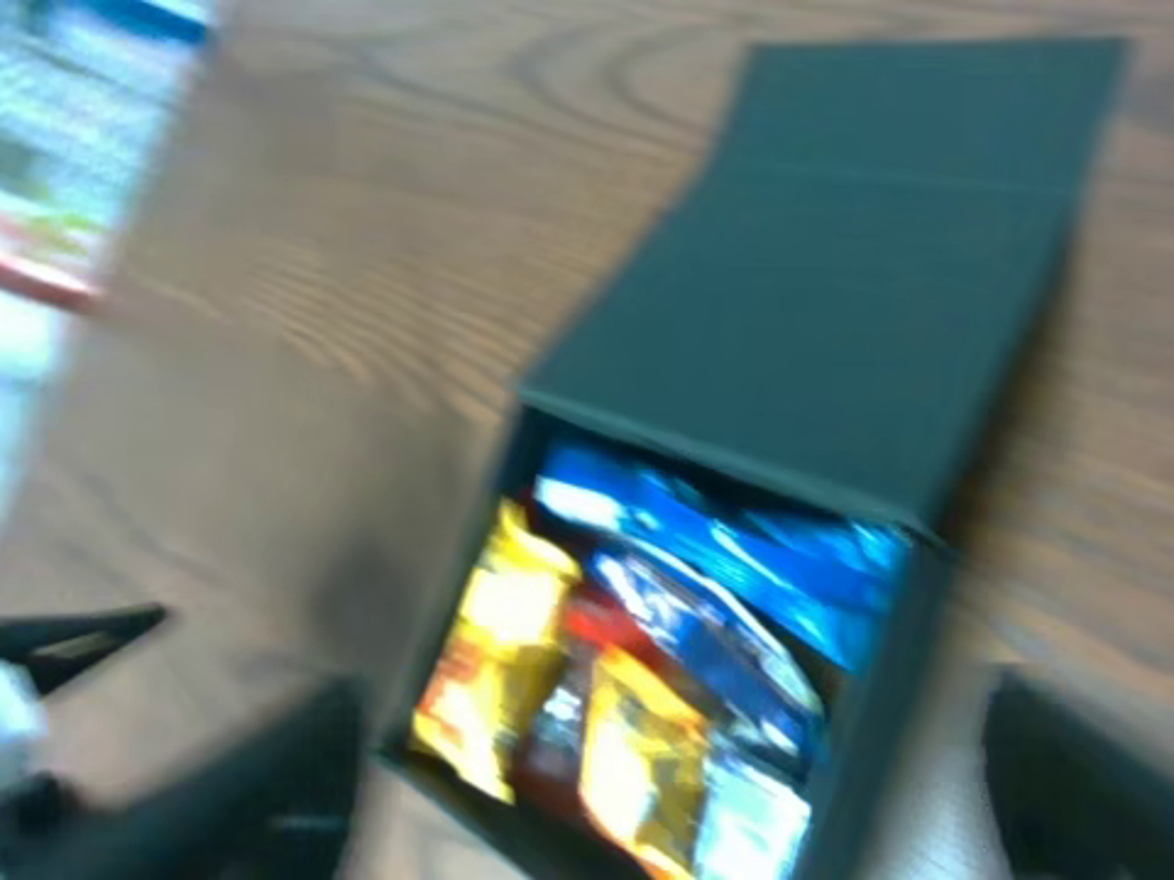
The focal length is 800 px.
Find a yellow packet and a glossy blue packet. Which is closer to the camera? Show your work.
Yellow packet: at (487, 693), depth ≈ 34.7 cm
Glossy blue packet: at (803, 563), depth ≈ 30.3 cm
Comparison: 30.3 < 34.7
Closer to the camera: glossy blue packet
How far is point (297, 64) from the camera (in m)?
0.725
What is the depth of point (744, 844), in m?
0.288
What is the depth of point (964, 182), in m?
0.368
